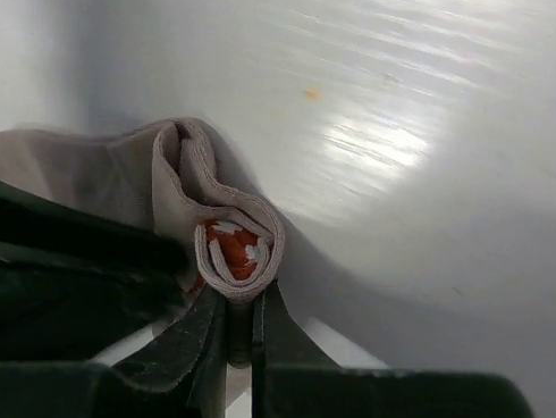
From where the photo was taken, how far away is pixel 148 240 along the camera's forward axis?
151 mm

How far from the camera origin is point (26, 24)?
0.631 feet

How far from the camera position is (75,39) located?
17.5 cm

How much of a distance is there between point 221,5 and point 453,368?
0.396 feet

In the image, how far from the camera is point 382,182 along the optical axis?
0.384 feet

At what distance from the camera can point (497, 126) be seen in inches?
3.83

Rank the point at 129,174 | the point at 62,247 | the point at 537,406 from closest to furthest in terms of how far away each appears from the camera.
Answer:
the point at 537,406, the point at 62,247, the point at 129,174

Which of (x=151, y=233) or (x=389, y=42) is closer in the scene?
(x=389, y=42)

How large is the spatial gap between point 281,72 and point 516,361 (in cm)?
9.6

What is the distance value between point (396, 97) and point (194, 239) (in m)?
0.07

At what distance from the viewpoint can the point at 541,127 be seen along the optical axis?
0.304 feet

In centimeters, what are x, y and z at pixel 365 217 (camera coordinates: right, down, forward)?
(2.4, 0.2, 12.3)

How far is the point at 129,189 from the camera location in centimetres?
16.6

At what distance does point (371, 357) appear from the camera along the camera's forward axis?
13.7 centimetres

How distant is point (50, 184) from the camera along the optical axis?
17.8cm

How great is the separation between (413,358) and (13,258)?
11.9cm

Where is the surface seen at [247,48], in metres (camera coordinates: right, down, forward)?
(-0.009, -0.046, 0.129)

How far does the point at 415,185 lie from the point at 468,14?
0.04 meters

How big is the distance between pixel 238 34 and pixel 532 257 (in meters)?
0.10

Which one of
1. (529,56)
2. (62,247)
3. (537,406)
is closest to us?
(529,56)

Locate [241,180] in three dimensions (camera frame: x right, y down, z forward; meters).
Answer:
(-0.012, -0.009, 0.146)

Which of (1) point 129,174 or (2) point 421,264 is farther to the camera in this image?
(1) point 129,174

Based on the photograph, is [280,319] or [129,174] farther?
[129,174]
